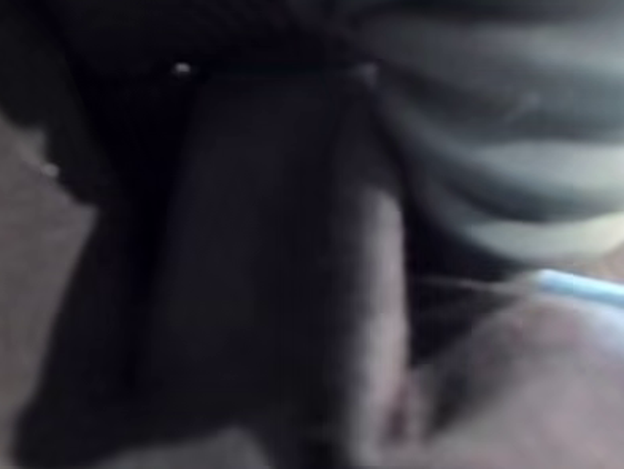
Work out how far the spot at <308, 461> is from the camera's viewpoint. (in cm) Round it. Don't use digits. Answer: Seven centimetres
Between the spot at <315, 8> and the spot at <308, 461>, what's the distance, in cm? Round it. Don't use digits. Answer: Six centimetres
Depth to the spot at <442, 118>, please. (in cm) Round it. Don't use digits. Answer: Seven centimetres
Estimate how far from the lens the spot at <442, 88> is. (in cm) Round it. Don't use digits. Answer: Six centimetres
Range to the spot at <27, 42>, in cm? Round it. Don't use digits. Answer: Ten centimetres
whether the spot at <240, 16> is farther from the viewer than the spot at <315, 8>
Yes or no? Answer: Yes
